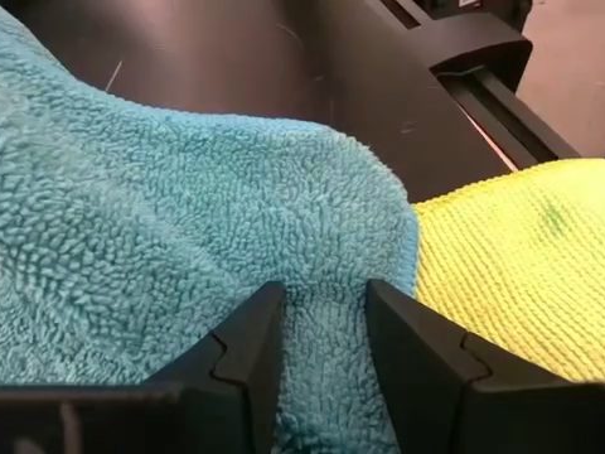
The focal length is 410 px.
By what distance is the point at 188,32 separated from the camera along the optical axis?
188mm

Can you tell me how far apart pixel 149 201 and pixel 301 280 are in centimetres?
5.0

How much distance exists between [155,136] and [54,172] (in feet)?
0.099

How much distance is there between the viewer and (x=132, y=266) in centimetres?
10.7

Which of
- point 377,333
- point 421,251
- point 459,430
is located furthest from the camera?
point 421,251

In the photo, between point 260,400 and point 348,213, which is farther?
point 348,213

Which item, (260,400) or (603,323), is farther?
(603,323)

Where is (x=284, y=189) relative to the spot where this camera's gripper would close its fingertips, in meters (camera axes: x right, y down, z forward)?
(-0.012, -0.031, 0.009)

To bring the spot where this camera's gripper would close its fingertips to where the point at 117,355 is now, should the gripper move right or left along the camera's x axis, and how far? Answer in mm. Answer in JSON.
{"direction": "left", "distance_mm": 53}

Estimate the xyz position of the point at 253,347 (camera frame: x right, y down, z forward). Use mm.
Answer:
(-8, 20, 69)

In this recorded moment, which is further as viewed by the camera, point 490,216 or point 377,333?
point 490,216

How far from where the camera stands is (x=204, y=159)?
0.406 ft

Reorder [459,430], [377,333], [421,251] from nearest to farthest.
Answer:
[459,430], [377,333], [421,251]

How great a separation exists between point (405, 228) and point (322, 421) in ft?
0.180

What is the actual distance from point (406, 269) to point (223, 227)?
52 mm

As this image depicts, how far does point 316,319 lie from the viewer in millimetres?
106

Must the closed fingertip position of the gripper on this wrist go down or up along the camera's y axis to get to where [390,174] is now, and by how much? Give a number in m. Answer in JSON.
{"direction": "up", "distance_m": 0.035}

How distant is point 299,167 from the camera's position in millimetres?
120

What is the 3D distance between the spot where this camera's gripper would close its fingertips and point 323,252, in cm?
1.3

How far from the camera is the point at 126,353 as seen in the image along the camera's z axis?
10.1 centimetres

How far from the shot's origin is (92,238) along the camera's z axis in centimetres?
10.7

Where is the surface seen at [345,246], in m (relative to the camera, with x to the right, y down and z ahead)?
(0.012, 0.005, 0.111)

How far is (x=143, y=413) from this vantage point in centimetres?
3.5

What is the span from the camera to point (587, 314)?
10.2 cm

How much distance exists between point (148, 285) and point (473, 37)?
0.141 m

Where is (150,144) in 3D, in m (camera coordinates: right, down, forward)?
(-0.047, -0.025, 0.124)
